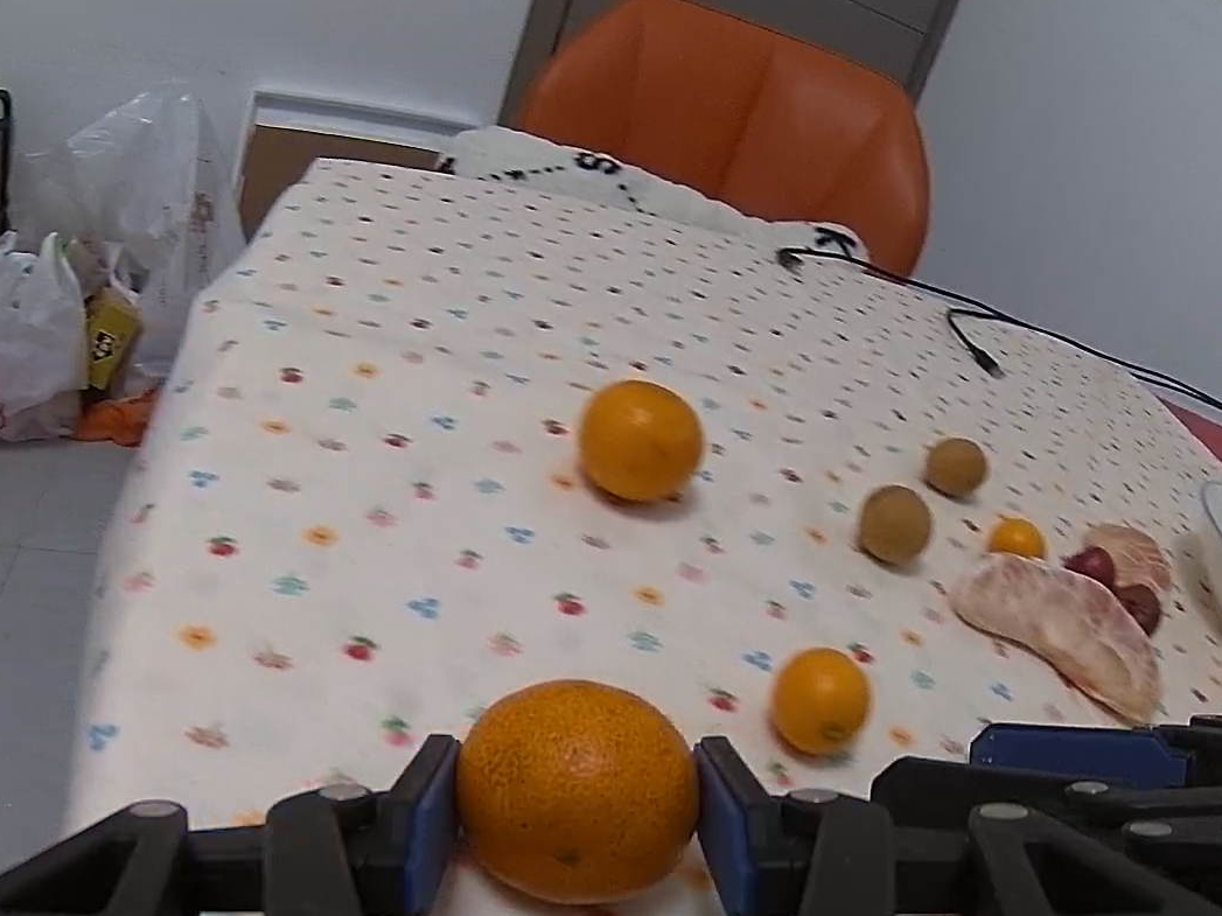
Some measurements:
<question>dist the small orange fruit located at x=639, y=432 to the brownish fruit located at x=892, y=526?</question>
<answer>9.5 centimetres.</answer>
<question>How far away from the viewer does the brownish fruit located at x=892, y=526 sit?</question>
<answer>27.9 centimetres.</answer>
<question>I need the width of the small orange fruit located at x=639, y=432.</question>
<answer>3.7 centimetres.</answer>
